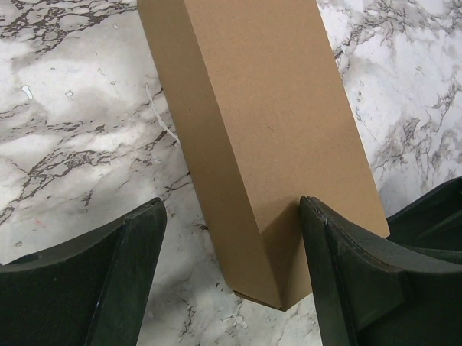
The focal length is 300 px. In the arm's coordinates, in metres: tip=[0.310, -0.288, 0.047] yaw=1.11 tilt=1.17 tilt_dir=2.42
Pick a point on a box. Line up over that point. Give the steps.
Box: pixel (259, 117)
Going straight down, the gripper lands at: (232, 203)
Error right in the image: about 0.004 m
Error up in the image: about 0.040 m
Image right, in the arm's axes = (cos(yaw), sin(yaw)) = (cos(1.11), sin(1.11)) = (0.445, 0.896)
Image up, in the arm's axes = (-sin(yaw), cos(yaw)) = (-0.896, 0.445)
Move = error right * image right + error up * image up = 0.004 * (0.445, 0.896) + 0.040 * (-0.896, 0.445) = (-0.034, 0.021) m
New position = tip + move = (0.310, -0.288) + (-0.034, 0.021) = (0.276, -0.267) m
Length of the move = sqrt((-0.034)^2 + 0.021^2) = 0.040 m
Lined up before the move (within 0.02 m)? 0.040 >= 0.02, so no
